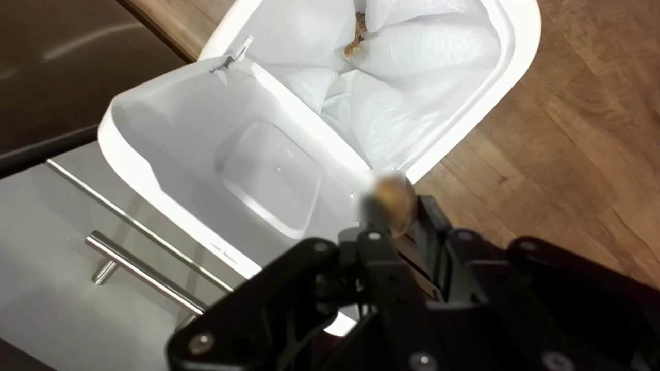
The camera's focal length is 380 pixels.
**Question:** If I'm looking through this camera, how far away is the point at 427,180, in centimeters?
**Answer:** ~112.0 centimeters

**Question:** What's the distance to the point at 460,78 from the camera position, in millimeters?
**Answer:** ~544 millimeters

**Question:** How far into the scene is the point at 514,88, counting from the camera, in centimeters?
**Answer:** ~104.7 centimeters

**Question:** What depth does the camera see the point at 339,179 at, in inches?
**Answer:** ~19.5 inches

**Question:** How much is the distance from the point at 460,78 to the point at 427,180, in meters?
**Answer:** ~0.601 meters

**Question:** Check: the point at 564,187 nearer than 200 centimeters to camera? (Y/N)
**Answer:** Y

